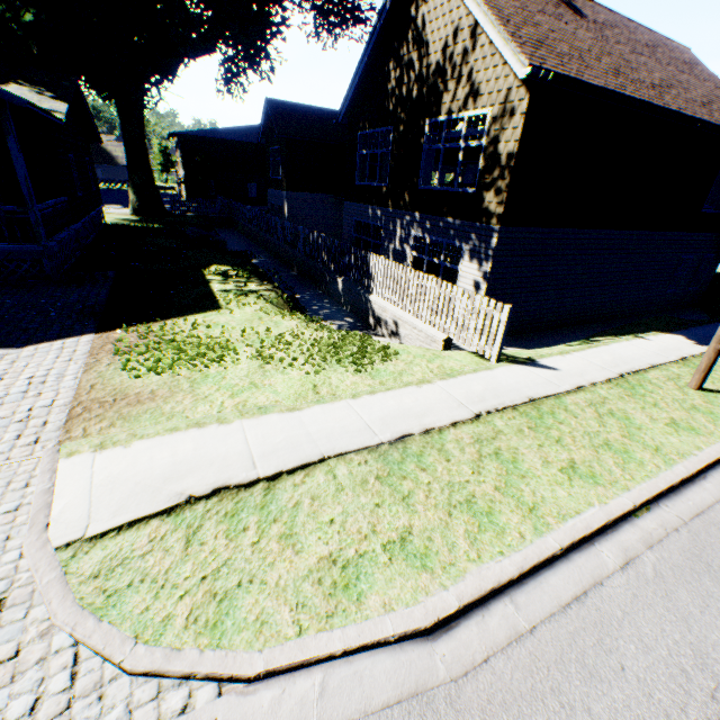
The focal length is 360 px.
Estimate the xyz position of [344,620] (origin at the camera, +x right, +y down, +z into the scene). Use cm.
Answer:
(-12, 208, 288)

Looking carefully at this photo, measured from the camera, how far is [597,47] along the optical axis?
36.3 feet

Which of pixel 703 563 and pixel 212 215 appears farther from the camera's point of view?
pixel 212 215

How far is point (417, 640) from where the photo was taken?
2.89 metres

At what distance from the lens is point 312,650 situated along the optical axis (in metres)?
2.68

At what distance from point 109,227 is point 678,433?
1041 inches

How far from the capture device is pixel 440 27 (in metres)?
10.9

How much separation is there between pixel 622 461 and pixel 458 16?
12387mm

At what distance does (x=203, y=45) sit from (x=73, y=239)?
21630 millimetres

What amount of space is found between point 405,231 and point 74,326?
10851 mm

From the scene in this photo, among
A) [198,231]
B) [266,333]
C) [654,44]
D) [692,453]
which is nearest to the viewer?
[692,453]

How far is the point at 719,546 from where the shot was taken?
3930 mm

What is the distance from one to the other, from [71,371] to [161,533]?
172 inches

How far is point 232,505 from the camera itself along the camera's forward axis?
3.80 metres

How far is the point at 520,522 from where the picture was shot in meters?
3.88

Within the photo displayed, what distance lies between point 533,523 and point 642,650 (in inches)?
47.3

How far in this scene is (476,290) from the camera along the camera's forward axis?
1109cm

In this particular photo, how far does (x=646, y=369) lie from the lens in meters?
7.83

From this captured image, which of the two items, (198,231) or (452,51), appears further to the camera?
(198,231)

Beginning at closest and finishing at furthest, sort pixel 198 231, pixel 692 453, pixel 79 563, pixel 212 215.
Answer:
pixel 79 563
pixel 692 453
pixel 198 231
pixel 212 215

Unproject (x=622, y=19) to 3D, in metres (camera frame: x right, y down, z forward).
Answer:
(10.74, -13.91, 14.72)

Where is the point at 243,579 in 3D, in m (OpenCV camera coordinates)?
(-1.01, 1.90, 3.11)
